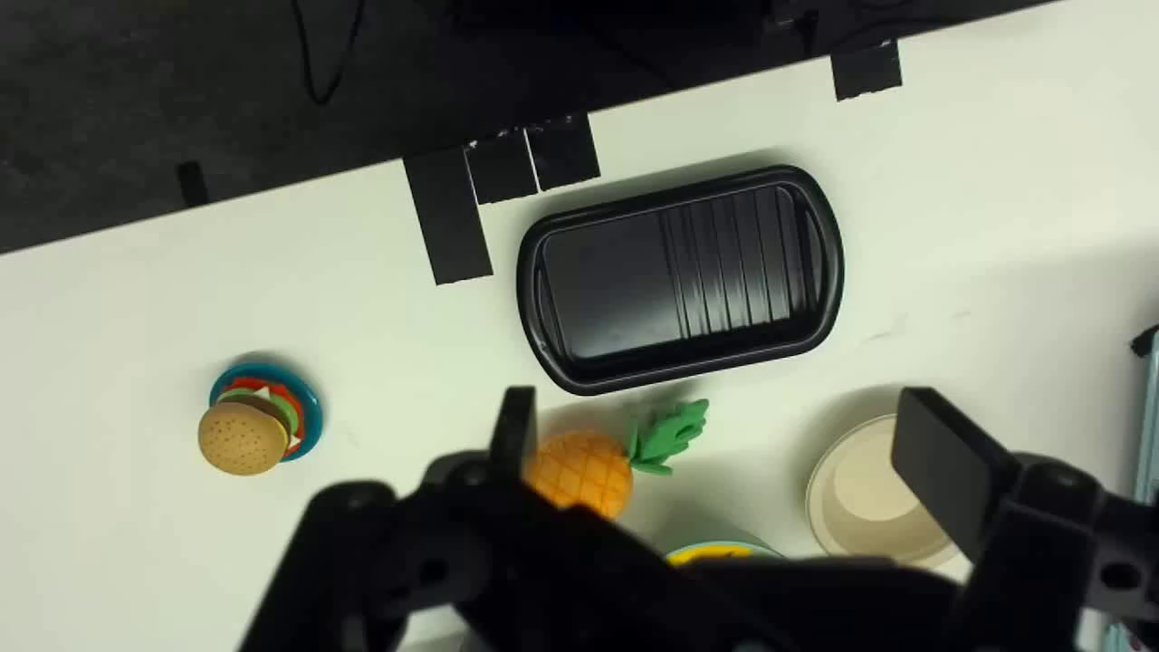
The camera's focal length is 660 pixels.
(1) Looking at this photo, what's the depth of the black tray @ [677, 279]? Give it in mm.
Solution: 550 millimetres.
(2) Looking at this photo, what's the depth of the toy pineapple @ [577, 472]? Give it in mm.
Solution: 535 millimetres.
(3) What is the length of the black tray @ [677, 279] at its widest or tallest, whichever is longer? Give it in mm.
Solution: 262 millimetres.
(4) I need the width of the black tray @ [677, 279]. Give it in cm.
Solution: 15.3 centimetres.
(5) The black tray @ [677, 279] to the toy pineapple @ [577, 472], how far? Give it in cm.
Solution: 17.8 centimetres.
